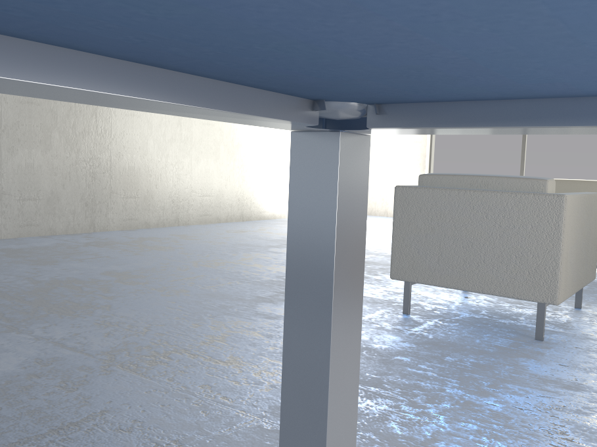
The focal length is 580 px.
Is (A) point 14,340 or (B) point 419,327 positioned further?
(B) point 419,327

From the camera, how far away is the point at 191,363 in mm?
1925

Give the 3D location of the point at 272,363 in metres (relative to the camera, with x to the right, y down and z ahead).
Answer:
(-0.09, 0.47, 1.95)

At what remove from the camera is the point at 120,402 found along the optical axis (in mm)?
1599

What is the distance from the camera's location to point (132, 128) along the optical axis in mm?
5574

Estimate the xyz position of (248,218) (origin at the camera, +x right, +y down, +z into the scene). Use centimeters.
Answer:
(-60, -6, 702)

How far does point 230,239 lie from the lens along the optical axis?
5170mm

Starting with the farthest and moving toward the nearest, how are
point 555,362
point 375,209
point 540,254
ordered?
point 375,209, point 540,254, point 555,362

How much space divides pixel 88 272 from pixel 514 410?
2583 millimetres

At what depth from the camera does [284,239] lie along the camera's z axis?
17.5ft

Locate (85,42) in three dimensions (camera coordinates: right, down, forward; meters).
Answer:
(-0.19, -0.16, 0.51)

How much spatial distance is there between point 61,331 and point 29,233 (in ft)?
9.70

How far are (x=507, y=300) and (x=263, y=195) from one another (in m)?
4.48

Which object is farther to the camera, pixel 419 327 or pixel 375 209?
pixel 375 209

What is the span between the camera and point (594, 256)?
283cm

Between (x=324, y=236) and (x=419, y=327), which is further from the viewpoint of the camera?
(x=419, y=327)

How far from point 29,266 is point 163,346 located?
183 cm

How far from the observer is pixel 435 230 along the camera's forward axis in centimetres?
256

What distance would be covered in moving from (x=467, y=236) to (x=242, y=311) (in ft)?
3.43

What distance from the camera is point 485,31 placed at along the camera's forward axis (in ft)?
1.33

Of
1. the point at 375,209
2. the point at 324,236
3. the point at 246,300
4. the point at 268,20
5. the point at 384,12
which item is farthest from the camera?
the point at 375,209

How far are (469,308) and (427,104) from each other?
2.21 meters

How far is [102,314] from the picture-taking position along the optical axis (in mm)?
2499
